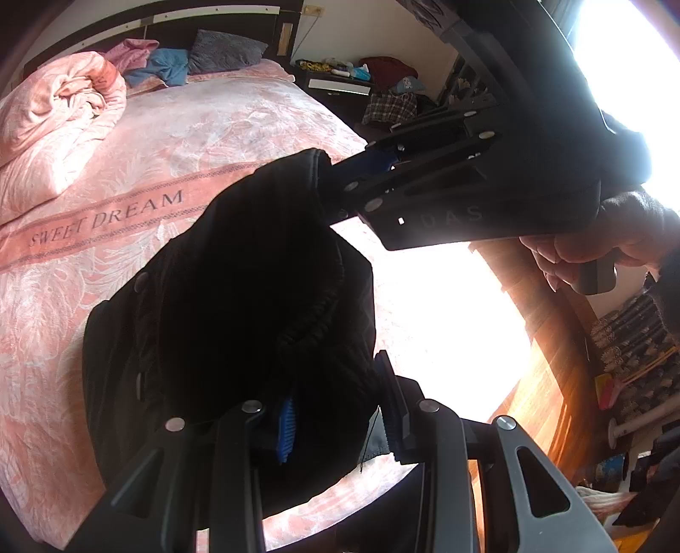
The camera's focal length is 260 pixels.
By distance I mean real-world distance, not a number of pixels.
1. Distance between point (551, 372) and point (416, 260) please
Straight-line distance, point (551, 372) to point (416, 260): 127.6 centimetres.
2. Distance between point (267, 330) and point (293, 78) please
Straight-line distance, point (267, 330) to point (293, 78): 151.5 centimetres.
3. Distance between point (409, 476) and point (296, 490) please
Straight-line distance, point (409, 476) to point (296, 490): 22.5 centimetres.
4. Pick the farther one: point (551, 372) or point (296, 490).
Of point (551, 372) and point (296, 490), the one farther from the camera is point (551, 372).
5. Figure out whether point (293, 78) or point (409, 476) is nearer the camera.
Between point (409, 476) and point (293, 78), the one that comes first in depth is point (409, 476).
